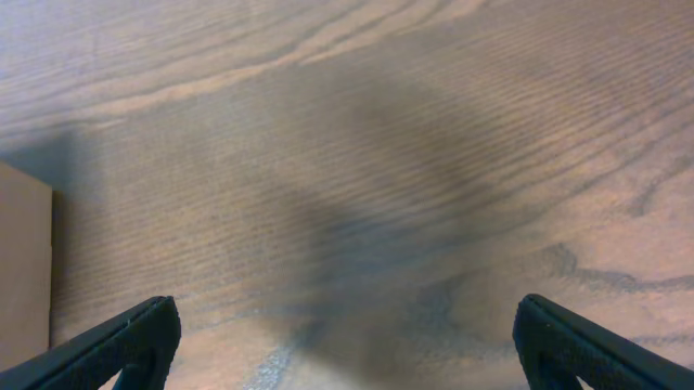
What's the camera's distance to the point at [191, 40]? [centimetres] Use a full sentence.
The point at [191, 40] sits 29.4 cm from the camera.
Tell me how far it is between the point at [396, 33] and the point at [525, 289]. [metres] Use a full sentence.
The real-world distance between the point at [396, 33] and the point at [525, 289] is approximately 0.200 m.
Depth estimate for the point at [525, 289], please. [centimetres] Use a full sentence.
The point at [525, 289] is at a depth of 18.1 cm.
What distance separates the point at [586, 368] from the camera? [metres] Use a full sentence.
Along the camera's viewing axis, the point at [586, 368] is 0.071 m out.
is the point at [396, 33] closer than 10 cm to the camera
No.
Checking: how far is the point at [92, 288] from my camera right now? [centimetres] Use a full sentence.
The point at [92, 288] has a depth from the camera of 21.1 cm.
